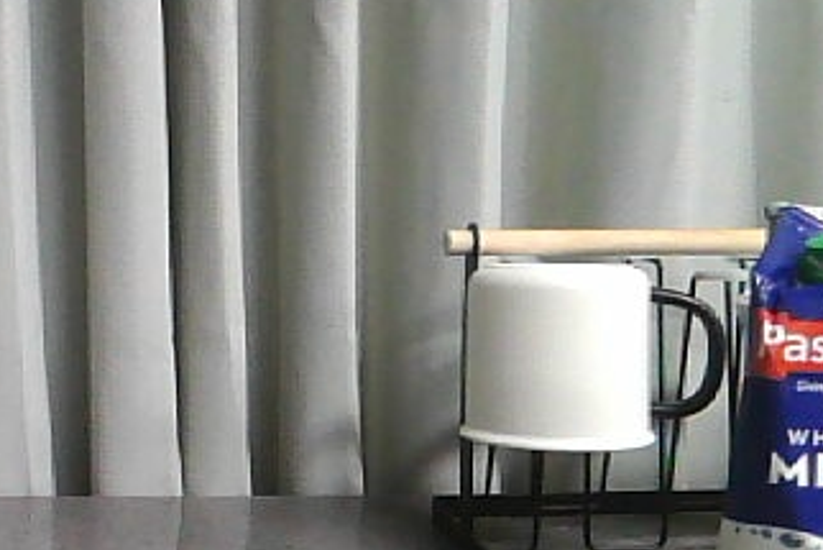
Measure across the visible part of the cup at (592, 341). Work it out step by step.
Actual size: about 8.9 cm
Opposite edges: (592, 264), (592, 451)
Size in pixels = 451 - 264 = 187 px
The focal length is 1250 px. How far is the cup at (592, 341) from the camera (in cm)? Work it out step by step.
Distance from the camera = focal length * actual size / size in pixels = 1250 * 8.9 / 187 = 59.5 cm
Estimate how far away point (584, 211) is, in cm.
80.5
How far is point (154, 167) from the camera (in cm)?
76.1
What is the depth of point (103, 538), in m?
0.701
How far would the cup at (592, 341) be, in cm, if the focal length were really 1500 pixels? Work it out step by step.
Distance from the camera = focal length * actual size / size in pixels = 1500 * 8.9 / 187 = 71.4 cm
